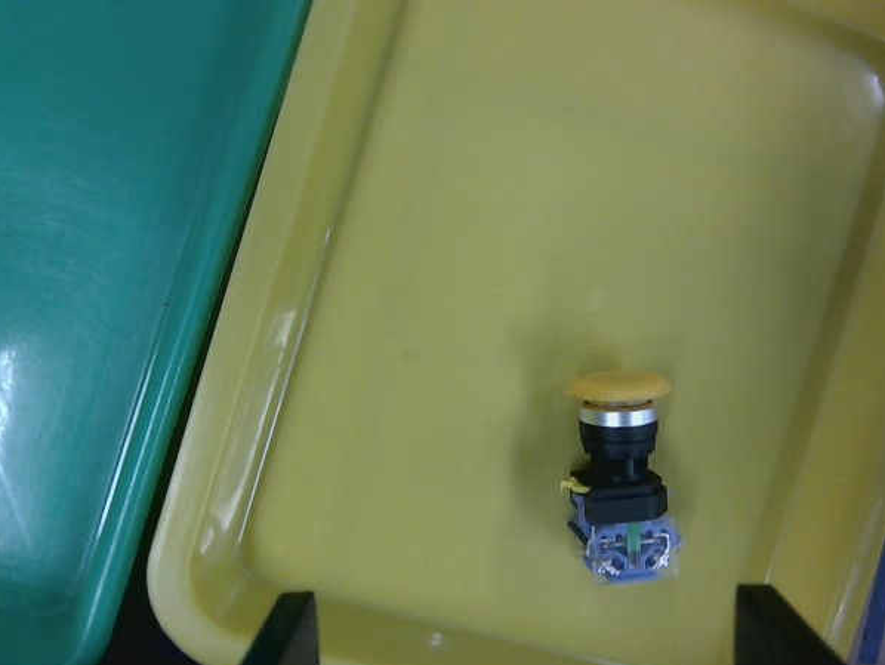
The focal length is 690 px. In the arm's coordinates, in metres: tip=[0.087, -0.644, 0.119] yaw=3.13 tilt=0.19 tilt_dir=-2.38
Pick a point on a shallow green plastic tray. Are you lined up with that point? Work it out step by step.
Shallow green plastic tray: at (136, 110)
Spot straight below the gripper: (462, 507)
Offset right in the image ≈ -0.118 m
Offset up in the image ≈ 0.152 m
Image right, in the arm's axes = (cos(yaw), sin(yaw)) = (cos(3.13), sin(3.13)) = (-1.000, 0.012)
Image up, in the arm's axes = (-sin(yaw), cos(yaw)) = (-0.012, -1.000)
Move = offset right × image right + offset up × image up = -0.118 × (-1.000, 0.012) + 0.152 × (-0.012, -1.000) = (0.116, -0.153) m
New position = tip + move = (0.087, -0.644) + (0.116, -0.153) = (0.203, -0.797) m
Length of the move = √(0.116² + (-0.153)²) = 0.192 m
Lined up (within 0.02 m)? 0.192 ≥ 0.02, so no
